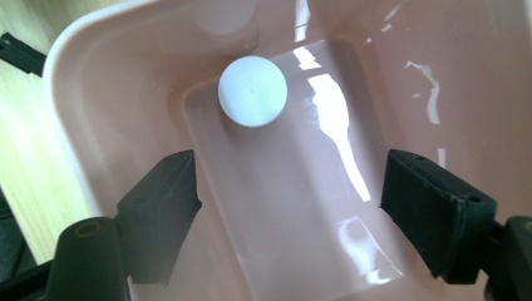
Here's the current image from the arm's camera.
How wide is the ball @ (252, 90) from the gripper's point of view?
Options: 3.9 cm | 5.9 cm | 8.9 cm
3.9 cm
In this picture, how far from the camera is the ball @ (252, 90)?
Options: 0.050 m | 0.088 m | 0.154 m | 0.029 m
0.154 m
